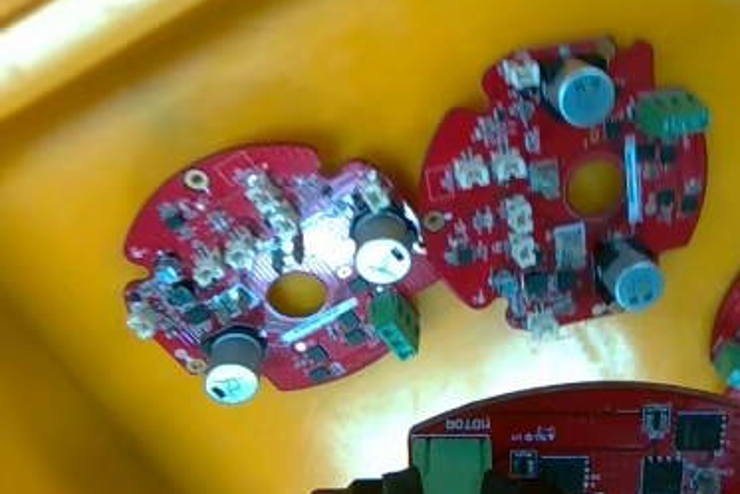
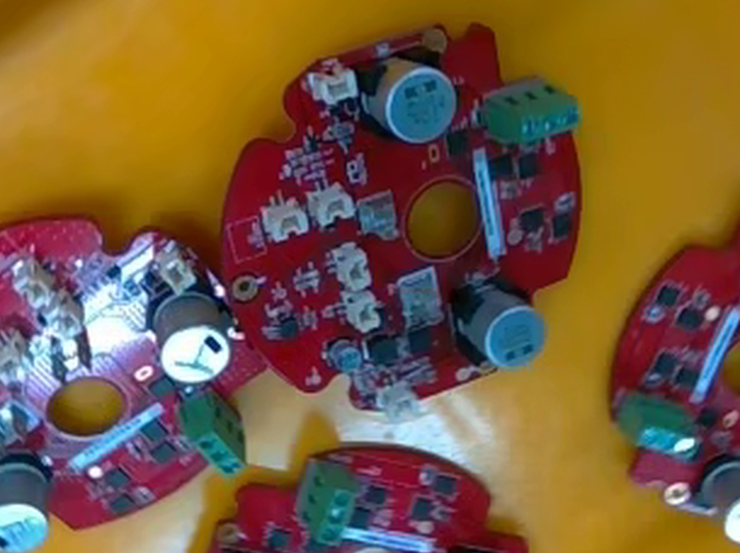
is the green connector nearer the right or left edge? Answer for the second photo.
Right.

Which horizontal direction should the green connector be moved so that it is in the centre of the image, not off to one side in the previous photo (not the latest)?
Left.

